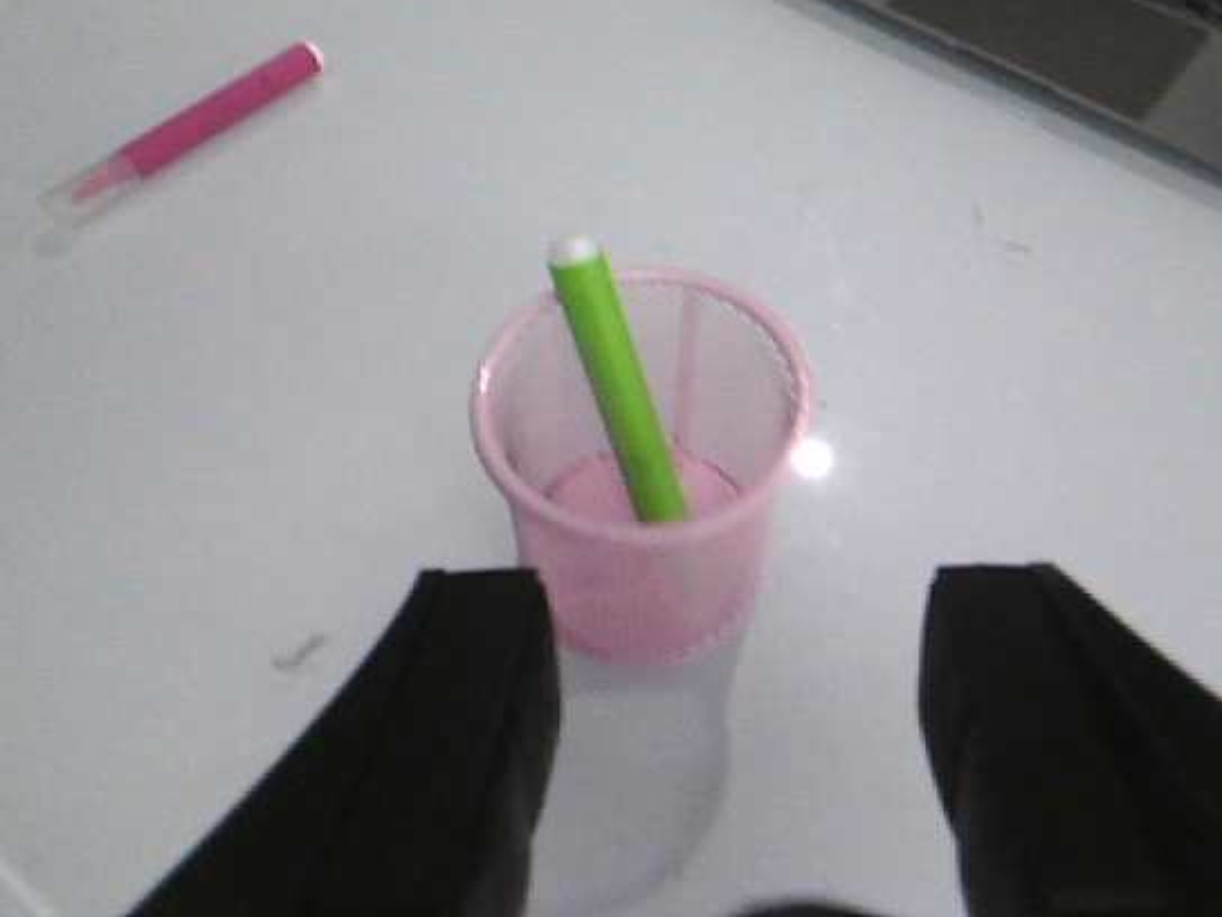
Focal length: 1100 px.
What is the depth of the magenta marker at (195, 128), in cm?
44.9
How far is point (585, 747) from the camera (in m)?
0.330
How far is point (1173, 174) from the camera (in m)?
0.485
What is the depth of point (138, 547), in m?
0.363
